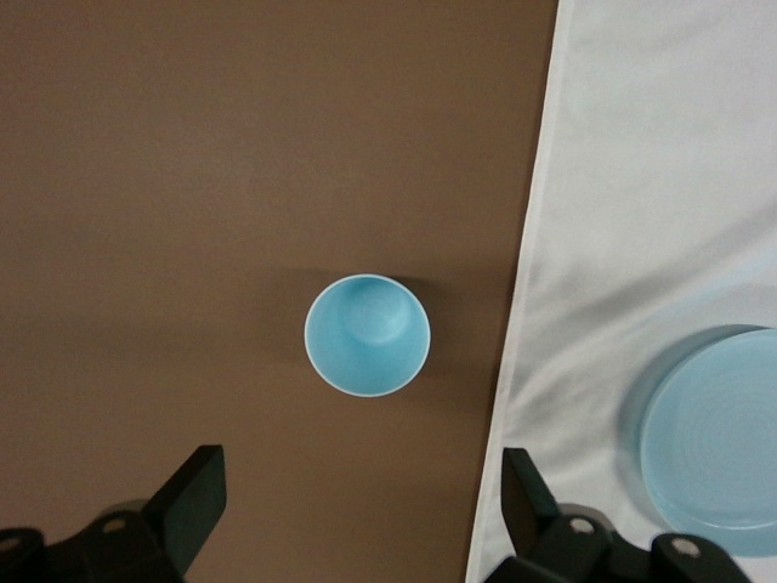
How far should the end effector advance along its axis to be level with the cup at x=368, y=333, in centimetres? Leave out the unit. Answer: 21
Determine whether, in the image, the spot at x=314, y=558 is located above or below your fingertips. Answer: below
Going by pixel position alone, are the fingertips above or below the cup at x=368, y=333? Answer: below
